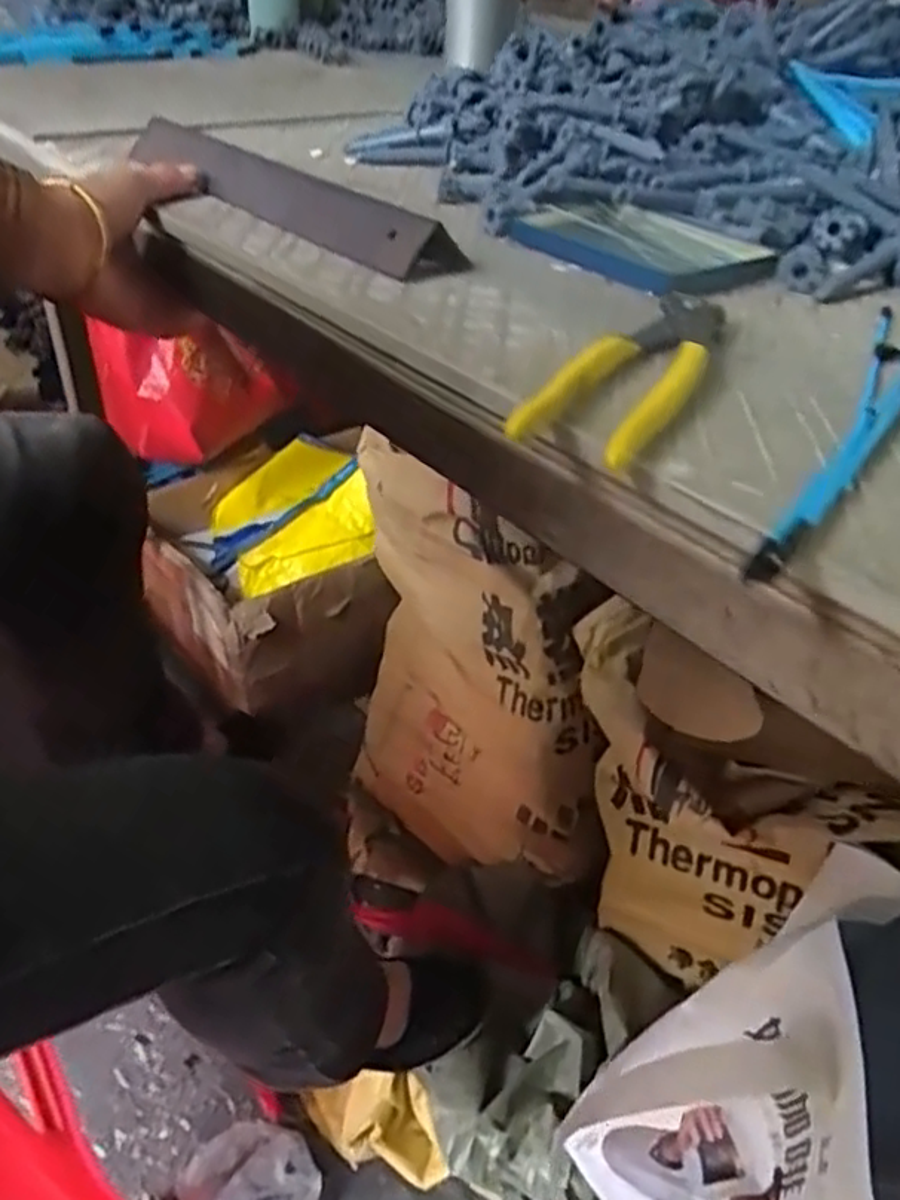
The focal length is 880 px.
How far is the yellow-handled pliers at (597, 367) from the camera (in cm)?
36.3
